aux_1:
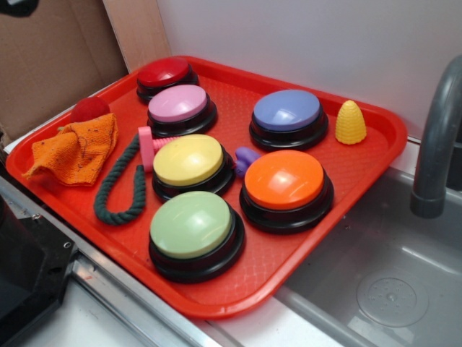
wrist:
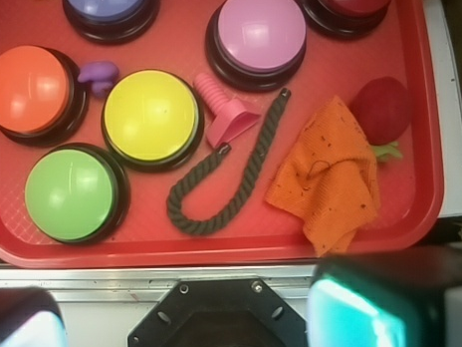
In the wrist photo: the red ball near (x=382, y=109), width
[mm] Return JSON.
{"result_mm": 45}

